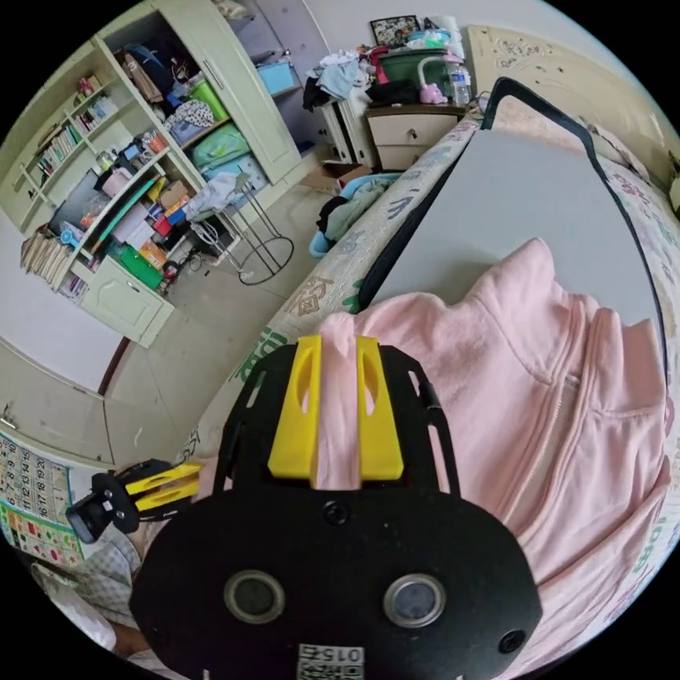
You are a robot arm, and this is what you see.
- please estimate depth for point 229,400
Answer in metres. Format: JSON
- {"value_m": 0.310}
- please estimate depth for point 524,395
Answer in metres. Format: JSON
- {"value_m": 0.159}
- please estimate depth for point 488,267
Answer in metres. Format: JSON
- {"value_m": 0.247}
- please estimate depth for point 447,155
Answer in metres. Format: JSON
- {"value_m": 0.445}
- please estimate depth for point 508,446
Answer in metres. Format: JSON
- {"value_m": 0.148}
- please estimate depth for point 265,268
Answer in metres. Format: JSON
- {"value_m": 1.311}
- How far off is point 462,414 from whoever took this picture (metres)? Format: JSON
- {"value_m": 0.173}
